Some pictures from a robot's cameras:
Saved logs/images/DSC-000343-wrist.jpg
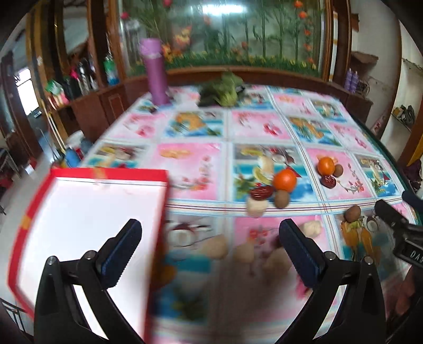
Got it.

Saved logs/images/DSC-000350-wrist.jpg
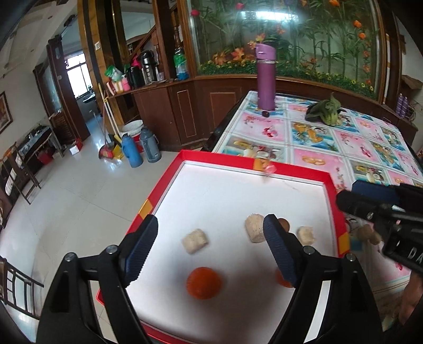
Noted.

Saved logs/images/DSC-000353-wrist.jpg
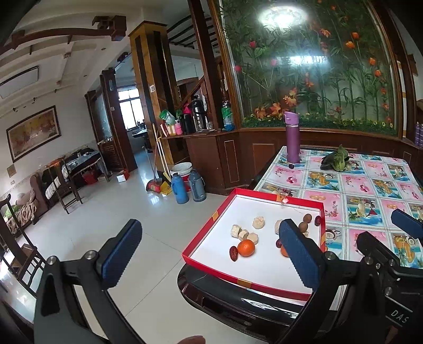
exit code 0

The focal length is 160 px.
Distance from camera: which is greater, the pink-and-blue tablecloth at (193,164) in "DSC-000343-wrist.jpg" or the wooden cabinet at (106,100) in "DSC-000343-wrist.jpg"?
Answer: the wooden cabinet
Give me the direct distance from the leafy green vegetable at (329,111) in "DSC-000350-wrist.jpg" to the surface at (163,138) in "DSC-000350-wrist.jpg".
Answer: 153.8 cm or so.
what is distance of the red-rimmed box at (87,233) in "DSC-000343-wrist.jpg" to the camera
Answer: 16.1 cm or so.
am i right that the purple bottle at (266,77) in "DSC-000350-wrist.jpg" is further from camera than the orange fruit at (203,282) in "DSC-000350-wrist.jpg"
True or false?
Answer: True.
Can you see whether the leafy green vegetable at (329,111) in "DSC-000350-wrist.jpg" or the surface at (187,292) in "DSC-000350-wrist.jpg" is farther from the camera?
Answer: The leafy green vegetable at (329,111) in "DSC-000350-wrist.jpg", by depth.
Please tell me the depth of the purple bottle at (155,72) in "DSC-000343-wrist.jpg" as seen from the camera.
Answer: Estimated at 38.9 cm.
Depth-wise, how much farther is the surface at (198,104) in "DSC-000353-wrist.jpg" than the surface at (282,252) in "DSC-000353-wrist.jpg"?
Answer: About 157.7 cm further away.
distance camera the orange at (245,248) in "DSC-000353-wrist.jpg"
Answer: It's about 27.8 cm away.
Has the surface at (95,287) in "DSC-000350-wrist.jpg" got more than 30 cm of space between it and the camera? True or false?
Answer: True.
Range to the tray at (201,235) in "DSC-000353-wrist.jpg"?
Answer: Roughly 34.1 cm.
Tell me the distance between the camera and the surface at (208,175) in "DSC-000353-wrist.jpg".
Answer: About 189.7 cm.
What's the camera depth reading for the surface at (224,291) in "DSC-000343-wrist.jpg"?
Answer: 12.8 cm or so.
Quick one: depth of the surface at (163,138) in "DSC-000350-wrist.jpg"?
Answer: 162.8 cm from the camera.
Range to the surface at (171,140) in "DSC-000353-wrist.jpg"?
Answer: Roughly 216.3 cm from the viewpoint.
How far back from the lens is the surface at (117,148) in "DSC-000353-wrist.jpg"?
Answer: Estimated at 325.9 cm.
